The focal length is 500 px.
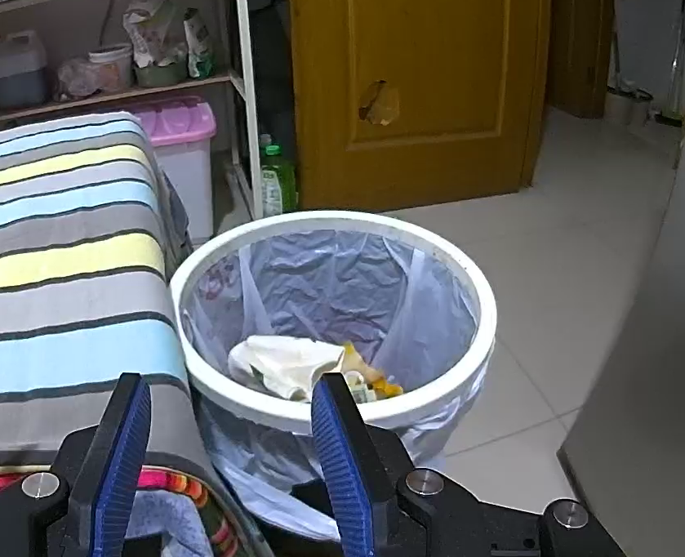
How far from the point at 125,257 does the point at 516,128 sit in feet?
4.745

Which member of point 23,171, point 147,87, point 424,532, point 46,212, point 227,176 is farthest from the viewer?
point 227,176

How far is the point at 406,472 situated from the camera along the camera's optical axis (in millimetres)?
88

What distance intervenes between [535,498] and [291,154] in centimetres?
100.9

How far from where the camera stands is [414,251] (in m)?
0.439

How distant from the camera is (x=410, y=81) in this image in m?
1.268

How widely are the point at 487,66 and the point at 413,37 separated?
0.268m

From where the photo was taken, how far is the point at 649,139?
7.856 ft

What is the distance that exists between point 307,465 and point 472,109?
1313mm

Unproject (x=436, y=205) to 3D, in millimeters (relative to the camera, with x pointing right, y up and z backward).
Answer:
(293, 219, -1520)

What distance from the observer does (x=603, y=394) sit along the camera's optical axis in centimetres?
65.7

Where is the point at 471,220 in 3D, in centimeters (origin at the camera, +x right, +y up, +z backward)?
(38.7, 16.5, -145.4)

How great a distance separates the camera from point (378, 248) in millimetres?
460

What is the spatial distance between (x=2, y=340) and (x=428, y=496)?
25.6 centimetres

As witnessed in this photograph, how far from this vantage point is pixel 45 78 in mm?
1120

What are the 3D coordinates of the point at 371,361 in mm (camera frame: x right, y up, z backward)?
(30, -83, -505)

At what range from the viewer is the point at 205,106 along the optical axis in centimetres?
123.5

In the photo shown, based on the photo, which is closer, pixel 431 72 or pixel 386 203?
pixel 431 72

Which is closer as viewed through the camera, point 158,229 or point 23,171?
point 158,229

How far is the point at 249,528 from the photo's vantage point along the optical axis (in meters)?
0.277

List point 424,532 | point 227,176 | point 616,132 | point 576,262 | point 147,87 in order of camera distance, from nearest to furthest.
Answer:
point 424,532, point 147,87, point 576,262, point 227,176, point 616,132

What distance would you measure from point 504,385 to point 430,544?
930mm

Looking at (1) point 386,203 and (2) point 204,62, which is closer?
(2) point 204,62
